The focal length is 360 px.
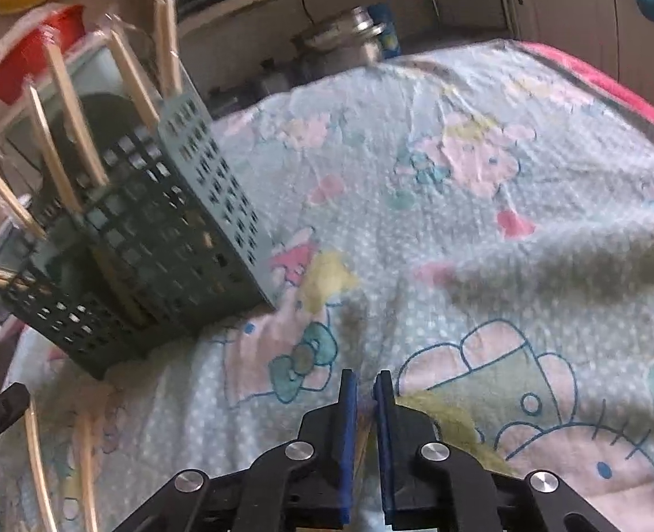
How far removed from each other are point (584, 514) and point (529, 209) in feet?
0.56

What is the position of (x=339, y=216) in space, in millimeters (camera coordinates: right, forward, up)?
(8, 234, 33)

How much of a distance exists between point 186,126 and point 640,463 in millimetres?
249

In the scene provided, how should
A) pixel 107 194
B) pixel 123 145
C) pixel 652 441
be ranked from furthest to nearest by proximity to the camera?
pixel 123 145 > pixel 107 194 > pixel 652 441

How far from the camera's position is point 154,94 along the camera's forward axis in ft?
0.57

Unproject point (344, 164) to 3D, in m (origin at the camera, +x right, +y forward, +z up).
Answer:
(0.013, 0.281, 0.083)

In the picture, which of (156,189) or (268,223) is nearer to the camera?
(156,189)

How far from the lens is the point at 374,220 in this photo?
218mm

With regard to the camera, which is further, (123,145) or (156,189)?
(123,145)

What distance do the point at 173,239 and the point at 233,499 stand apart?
0.432 feet

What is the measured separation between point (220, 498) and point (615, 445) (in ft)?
0.43

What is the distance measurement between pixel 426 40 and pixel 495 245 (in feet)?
4.15

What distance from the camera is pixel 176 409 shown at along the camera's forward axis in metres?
0.17

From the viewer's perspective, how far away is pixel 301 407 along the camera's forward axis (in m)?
0.15

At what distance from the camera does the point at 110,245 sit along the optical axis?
15.9 cm

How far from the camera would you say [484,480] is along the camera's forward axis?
0.06 m

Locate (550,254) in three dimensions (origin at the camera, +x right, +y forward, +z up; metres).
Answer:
(0.101, 0.139, 0.007)

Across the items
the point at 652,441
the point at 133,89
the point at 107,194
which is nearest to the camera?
the point at 652,441

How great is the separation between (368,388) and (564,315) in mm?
91

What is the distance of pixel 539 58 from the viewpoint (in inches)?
13.47

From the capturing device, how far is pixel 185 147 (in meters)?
0.15

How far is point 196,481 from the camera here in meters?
0.07
